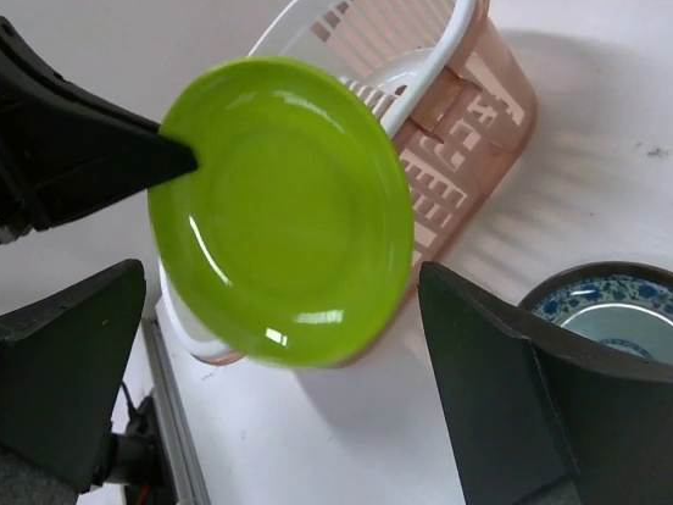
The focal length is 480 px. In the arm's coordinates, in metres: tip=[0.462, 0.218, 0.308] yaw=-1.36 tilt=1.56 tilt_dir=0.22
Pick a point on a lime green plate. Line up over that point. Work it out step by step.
Lime green plate: at (282, 226)
Going straight down, the gripper lands at: (606, 438)
Gap right in the image ≈ -0.045 m
Gap up in the image ≈ 0.064 m
Image right, in the arm's axes = (cos(yaw), sin(yaw)) = (cos(-1.36), sin(-1.36)) = (0.209, -0.978)
Image up, in the arm's axes = (-sin(yaw), cos(yaw)) = (0.978, 0.209)
Move = gap right × image right + gap up × image up = -0.045 × (0.209, -0.978) + 0.064 × (0.978, 0.209) = (0.053, 0.057) m
New position = tip + move = (0.462, 0.218) + (0.053, 0.057) = (0.515, 0.275) m
Length of the move = √(0.053² + 0.057²) = 0.078 m
Lined up before the move (within 0.02 m)? 0.078 ≥ 0.02, so no
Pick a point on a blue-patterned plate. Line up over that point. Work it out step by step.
Blue-patterned plate: at (617, 310)
Going straight down, the gripper lands at: (606, 438)
Gap right in the image ≈ 0.037 m
Gap up in the image ≈ 0.074 m
Image right, in the arm's axes = (cos(yaw), sin(yaw)) = (cos(-1.36), sin(-1.36)) = (0.209, -0.978)
Image up, in the arm's axes = (-sin(yaw), cos(yaw)) = (0.978, 0.209)
Move = gap right × image right + gap up × image up = 0.037 × (0.209, -0.978) + 0.074 × (0.978, 0.209) = (0.080, -0.021) m
New position = tip + move = (0.462, 0.218) + (0.080, -0.021) = (0.542, 0.197) m
Length of the move = √(0.080² + (-0.021)²) = 0.083 m
Lined up before the move (within 0.02 m)? 0.083 ≥ 0.02, so no
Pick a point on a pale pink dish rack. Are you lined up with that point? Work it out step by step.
Pale pink dish rack: at (471, 79)
Going straight down, the gripper lands at: (606, 438)
Gap right in the image ≈ 0.035 m, ignoring height (the point only appears left of the landing spot because of the viewpoint)
Gap up in the image ≈ 0.204 m
Image right, in the arm's axes = (cos(yaw), sin(yaw)) = (cos(-1.36), sin(-1.36)) = (0.209, -0.978)
Image up, in the arm's axes = (-sin(yaw), cos(yaw)) = (0.978, 0.209)
Move = gap right × image right + gap up × image up = 0.035 × (0.209, -0.978) + 0.204 × (0.978, 0.209) = (0.207, 0.008) m
New position = tip + move = (0.462, 0.218) + (0.207, 0.008) = (0.669, 0.226) m
Length of the move = √(0.207² + 0.008²) = 0.207 m
Lined up (within 0.02 m)? 0.207 ≥ 0.02, so no
